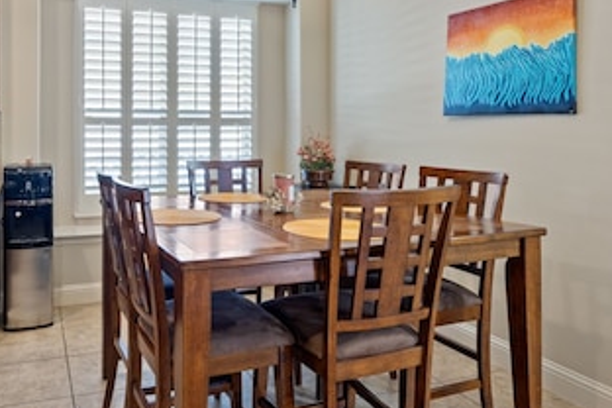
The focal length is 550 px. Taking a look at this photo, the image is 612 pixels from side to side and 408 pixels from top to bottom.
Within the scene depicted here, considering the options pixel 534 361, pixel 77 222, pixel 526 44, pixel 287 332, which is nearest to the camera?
pixel 287 332

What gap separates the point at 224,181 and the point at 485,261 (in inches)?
59.9

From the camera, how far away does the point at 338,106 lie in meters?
4.36

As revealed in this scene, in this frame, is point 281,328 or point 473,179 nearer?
point 281,328

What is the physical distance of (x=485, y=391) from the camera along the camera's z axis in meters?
2.41

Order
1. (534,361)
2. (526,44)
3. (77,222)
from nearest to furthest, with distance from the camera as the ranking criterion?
(534,361), (526,44), (77,222)

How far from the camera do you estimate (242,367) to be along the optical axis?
1.73 meters

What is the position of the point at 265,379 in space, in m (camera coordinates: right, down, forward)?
(-0.18, 0.68, 2.28)

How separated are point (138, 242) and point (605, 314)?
7.03 feet

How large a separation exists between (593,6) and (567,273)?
4.06 feet

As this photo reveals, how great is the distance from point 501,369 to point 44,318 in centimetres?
263

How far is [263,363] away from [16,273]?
7.01 feet

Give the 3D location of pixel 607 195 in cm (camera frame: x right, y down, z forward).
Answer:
(129, -6, 271)

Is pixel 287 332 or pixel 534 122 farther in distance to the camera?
pixel 534 122

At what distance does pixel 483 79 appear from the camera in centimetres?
316

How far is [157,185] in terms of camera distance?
4135 millimetres

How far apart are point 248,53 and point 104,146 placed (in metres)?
1.38

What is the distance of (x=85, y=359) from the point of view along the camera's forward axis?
295 centimetres

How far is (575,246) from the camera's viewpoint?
113 inches

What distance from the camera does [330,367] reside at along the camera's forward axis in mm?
1755

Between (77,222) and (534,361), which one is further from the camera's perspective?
(77,222)

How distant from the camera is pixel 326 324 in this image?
5.76ft

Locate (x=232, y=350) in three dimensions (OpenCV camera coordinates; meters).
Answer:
(-0.24, 0.44, 1.73)
